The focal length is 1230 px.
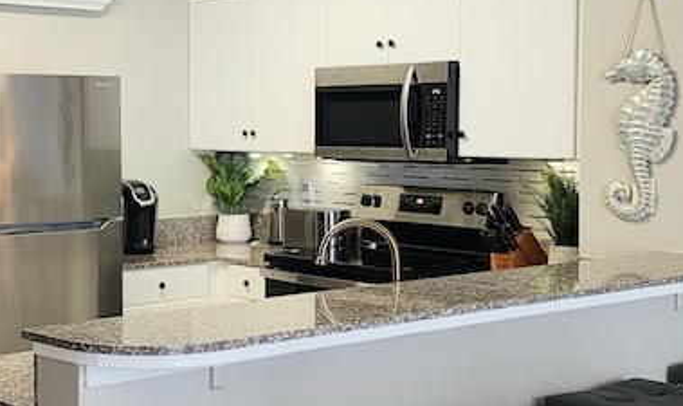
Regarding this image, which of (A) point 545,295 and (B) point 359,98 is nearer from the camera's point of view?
(A) point 545,295

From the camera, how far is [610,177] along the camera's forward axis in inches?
168

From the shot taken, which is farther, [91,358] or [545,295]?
[545,295]

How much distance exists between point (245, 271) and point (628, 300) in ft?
7.79

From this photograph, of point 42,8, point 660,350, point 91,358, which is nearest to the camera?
point 91,358

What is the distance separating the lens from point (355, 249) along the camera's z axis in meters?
5.32

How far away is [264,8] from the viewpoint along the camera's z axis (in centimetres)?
565

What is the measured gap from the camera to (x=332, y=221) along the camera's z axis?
543 centimetres

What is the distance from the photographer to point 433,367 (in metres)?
3.32

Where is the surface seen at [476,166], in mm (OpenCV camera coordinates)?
(572, -153, 5250)

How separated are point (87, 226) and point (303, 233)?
1029mm

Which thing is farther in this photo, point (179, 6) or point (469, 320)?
point (179, 6)

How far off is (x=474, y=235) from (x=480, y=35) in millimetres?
889

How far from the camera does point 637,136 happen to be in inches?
163

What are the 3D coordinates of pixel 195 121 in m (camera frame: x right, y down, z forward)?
(-0.73, -0.40, 6.12)

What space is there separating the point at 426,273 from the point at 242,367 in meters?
2.07

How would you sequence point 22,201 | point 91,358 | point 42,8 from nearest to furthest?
1. point 91,358
2. point 22,201
3. point 42,8

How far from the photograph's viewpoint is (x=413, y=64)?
496 centimetres

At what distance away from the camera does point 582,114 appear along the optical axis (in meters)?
4.32

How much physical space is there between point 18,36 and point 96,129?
0.90 meters

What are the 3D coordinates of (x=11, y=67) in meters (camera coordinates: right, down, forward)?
(-1.48, -0.61, 5.49)

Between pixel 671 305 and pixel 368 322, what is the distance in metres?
1.51

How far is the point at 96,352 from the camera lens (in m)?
2.51
